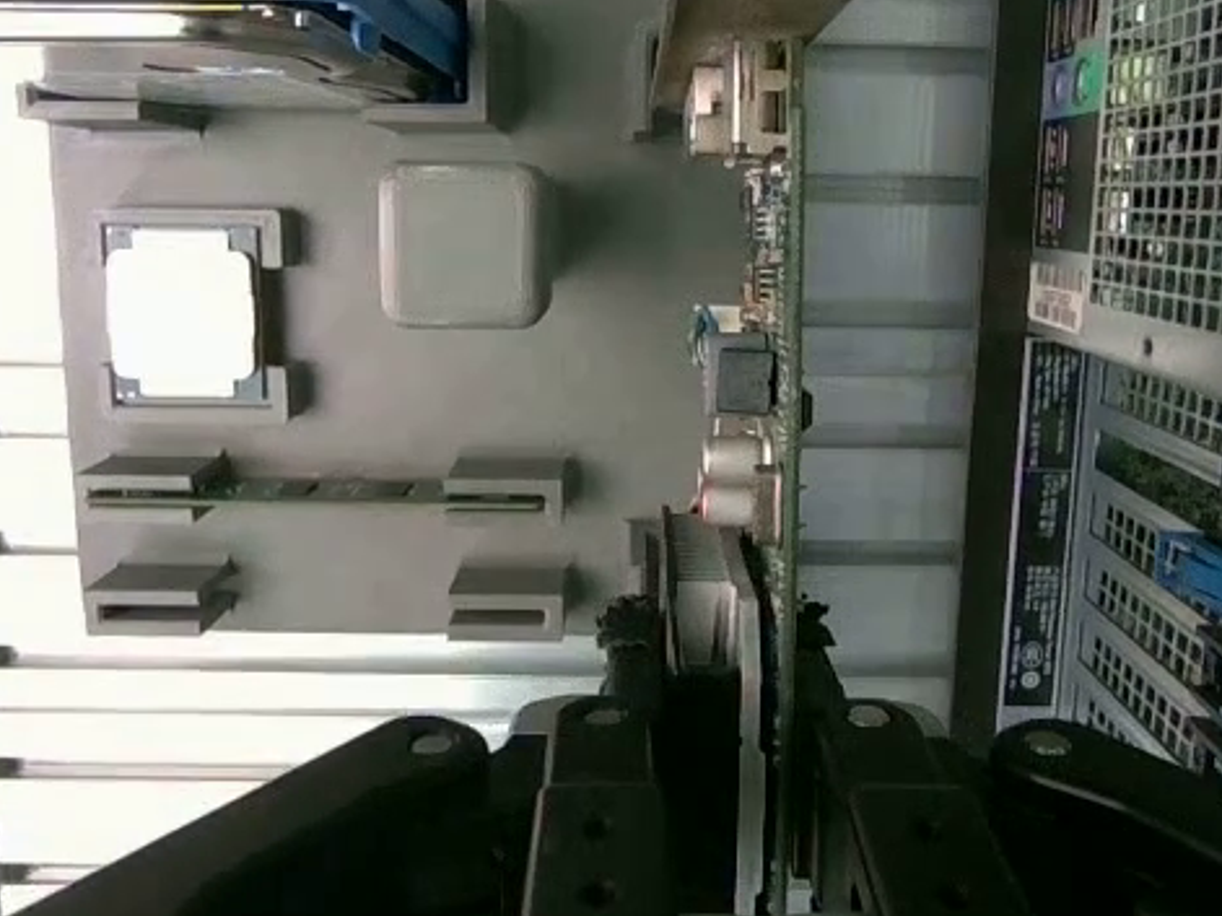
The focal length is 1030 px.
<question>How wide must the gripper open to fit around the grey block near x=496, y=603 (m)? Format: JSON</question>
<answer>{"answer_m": 0.024}</answer>
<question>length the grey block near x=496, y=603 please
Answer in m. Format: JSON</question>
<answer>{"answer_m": 0.035}</answer>
